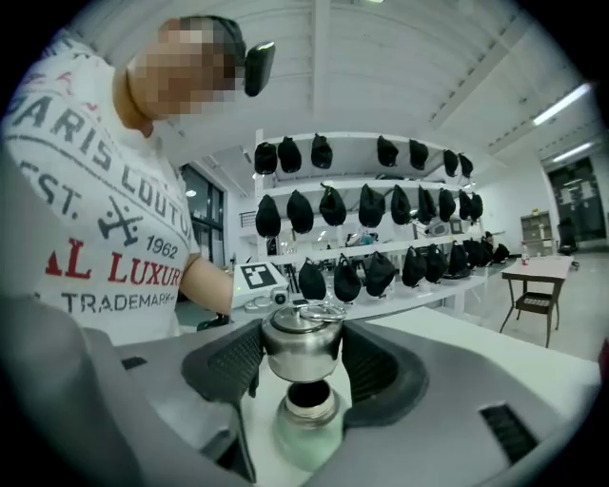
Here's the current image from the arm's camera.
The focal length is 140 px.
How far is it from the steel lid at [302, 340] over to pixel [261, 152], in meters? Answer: Approx. 0.997 m
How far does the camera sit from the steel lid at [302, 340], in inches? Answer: Approx. 3.4 in
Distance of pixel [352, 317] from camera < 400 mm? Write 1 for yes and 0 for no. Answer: 0
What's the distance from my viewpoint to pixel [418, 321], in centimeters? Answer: Approx. 35.1 cm
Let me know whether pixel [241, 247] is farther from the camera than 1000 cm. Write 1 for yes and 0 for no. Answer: 0
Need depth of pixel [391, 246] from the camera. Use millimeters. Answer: Approx. 800 mm
